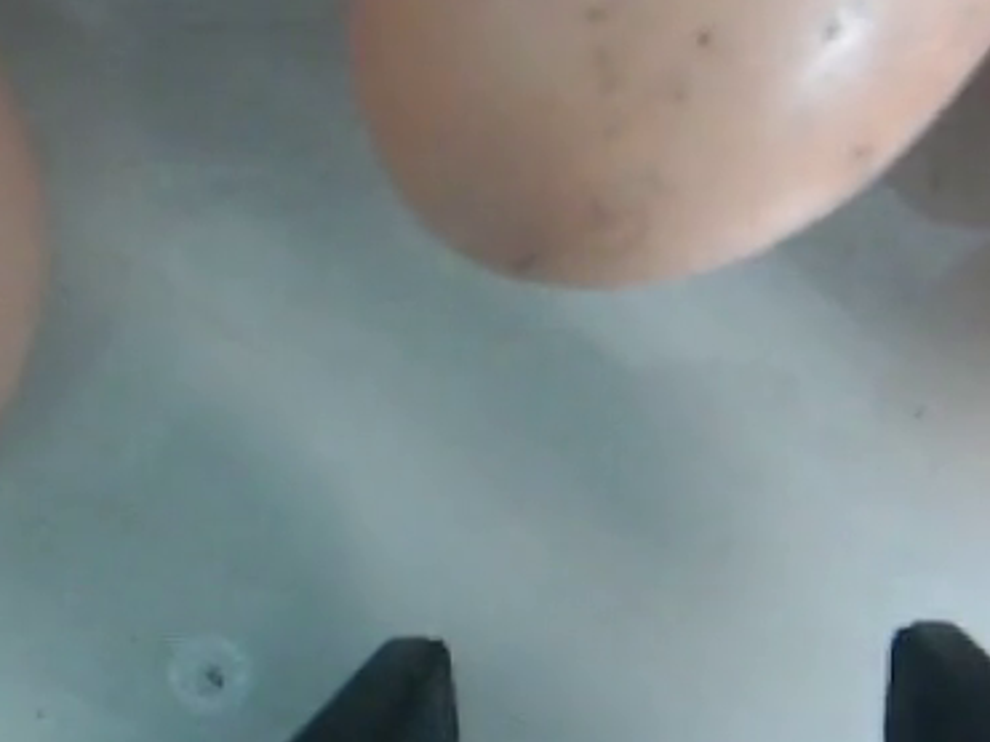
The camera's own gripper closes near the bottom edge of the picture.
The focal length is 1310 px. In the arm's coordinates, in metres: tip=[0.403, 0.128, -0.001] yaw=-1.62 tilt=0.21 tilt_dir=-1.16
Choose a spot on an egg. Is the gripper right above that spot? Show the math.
Egg: at (711, 14)
Where the gripper would land: (632, 646)
Offset right in the picture ≈ -0.004 m
Offset up in the picture ≈ 0.064 m
Picture right, in the arm's axes = (cos(yaw), sin(yaw)) = (cos(-1.62), sin(-1.62)) = (-0.049, -0.999)
Picture up, in the arm's axes = (-sin(yaw), cos(yaw)) = (0.999, -0.049)
Move = offset right · picture right + offset up · picture up = -0.004 · (-0.049, -0.999) + 0.064 · (0.999, -0.049) = (0.064, 0.001) m
New position = tip + move = (0.403, 0.128) + (0.064, 0.001) = (0.467, 0.129) m
Length of the move = √(0.064² + 0.001²) = 0.064 m
Lined up (within 0.02 m)? 0.064 ≥ 0.02, so no
